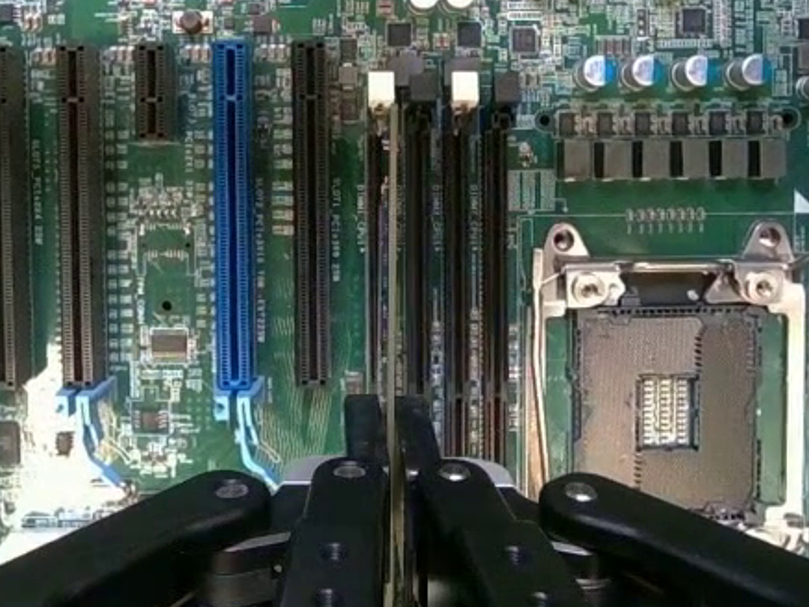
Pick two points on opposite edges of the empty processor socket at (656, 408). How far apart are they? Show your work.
Physical size ≈ 4.9 cm
Opposite edges: (576, 408), (756, 408)
Apparent size = 756 - 576 = 180 px
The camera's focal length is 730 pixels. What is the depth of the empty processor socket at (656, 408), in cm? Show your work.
Distance from the camera = focal length · physical size / apparent size = 730 · 4.9 / 180 = 19.9 cm
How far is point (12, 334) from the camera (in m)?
0.189
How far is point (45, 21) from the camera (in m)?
0.197
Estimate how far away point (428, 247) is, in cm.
19.5
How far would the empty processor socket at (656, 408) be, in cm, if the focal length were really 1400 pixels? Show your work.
Distance from the camera = focal length · physical size / apparent size = 1400 · 4.9 / 180 = 38.1 cm
